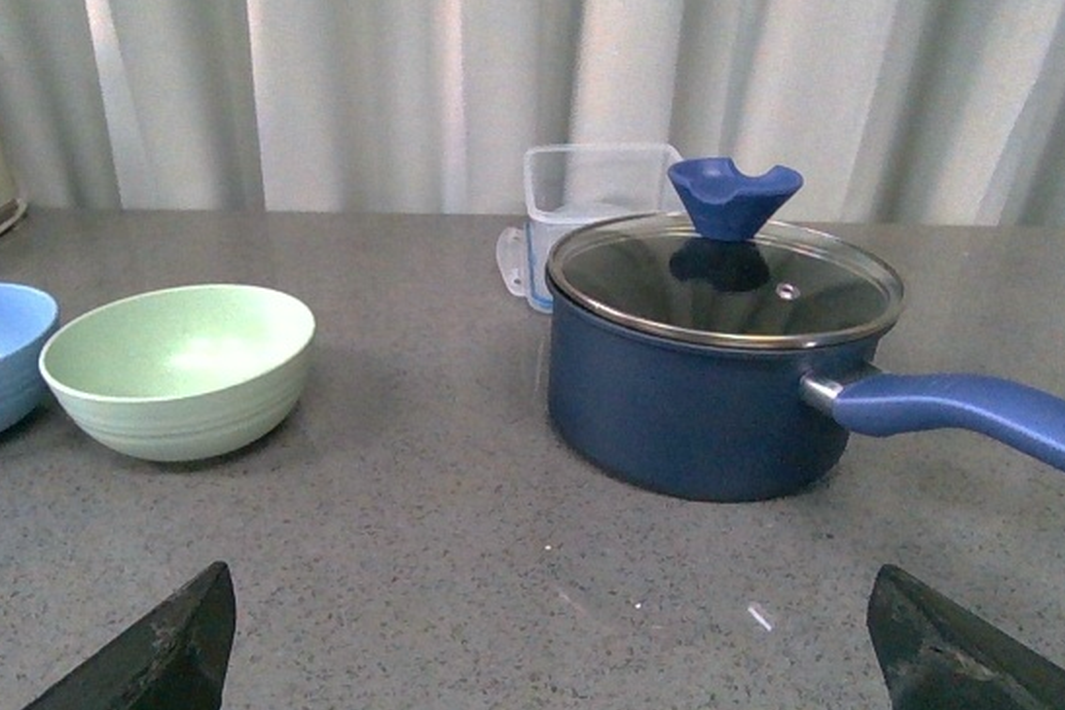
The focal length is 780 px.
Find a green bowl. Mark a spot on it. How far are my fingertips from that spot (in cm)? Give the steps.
Where the fingertips would meet: pixel (533, 583), depth ≈ 10.0 cm
Green bowl: pixel (183, 372), depth ≈ 45.5 cm
Forward = object depth - fingertip depth = 45.5 - 10.0 = 35.5 cm
Right of the fingertips ≈ -17.7 cm
Down from the fingertips ≈ -4.4 cm
Straight-line distance = √(forward² + right² + down²) = √(35.5² + (-17.7)² + (-4.4)²) = 39.9 cm
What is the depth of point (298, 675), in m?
0.282
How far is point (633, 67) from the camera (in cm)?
68.7
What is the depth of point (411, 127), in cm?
76.4
